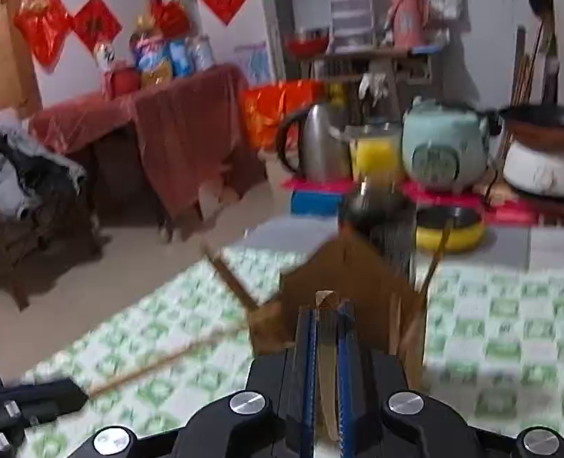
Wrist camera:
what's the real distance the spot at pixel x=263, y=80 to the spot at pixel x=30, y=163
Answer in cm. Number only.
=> 144
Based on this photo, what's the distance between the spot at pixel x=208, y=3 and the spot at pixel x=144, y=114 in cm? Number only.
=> 120
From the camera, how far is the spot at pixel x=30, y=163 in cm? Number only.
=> 172
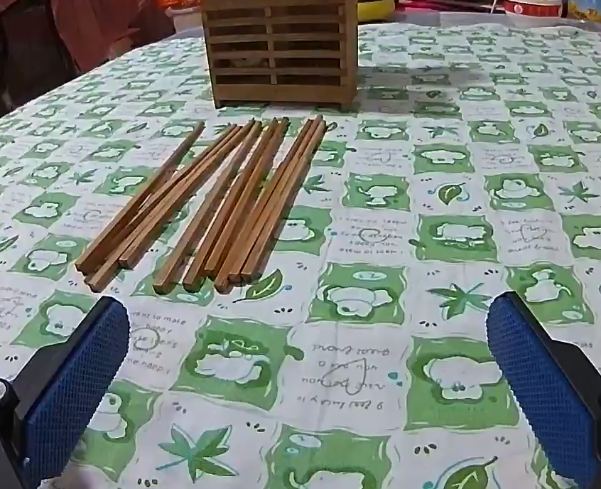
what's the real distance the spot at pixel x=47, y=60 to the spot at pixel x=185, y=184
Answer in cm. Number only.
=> 254
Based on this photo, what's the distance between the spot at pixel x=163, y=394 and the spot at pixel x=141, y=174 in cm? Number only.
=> 21
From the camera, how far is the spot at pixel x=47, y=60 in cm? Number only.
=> 212
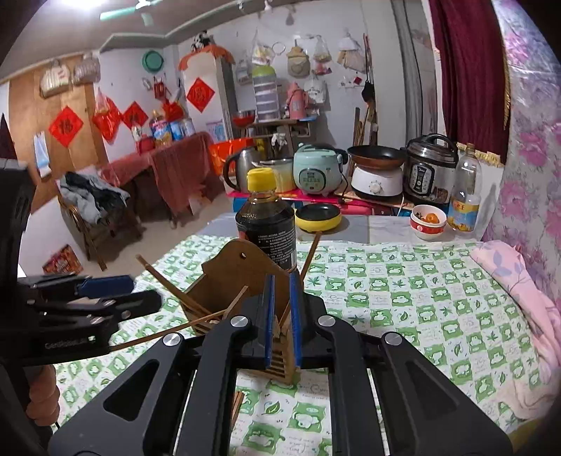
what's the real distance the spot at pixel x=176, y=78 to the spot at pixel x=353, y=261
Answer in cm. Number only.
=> 322
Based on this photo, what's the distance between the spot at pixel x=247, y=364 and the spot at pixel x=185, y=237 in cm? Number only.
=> 182
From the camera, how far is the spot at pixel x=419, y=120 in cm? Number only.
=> 161
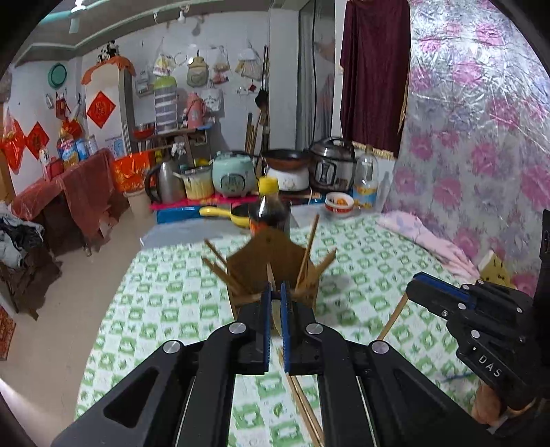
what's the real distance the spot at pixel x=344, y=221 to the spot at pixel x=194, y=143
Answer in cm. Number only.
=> 181
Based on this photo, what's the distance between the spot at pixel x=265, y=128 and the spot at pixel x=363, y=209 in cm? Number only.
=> 175
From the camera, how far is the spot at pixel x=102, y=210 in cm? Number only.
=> 143
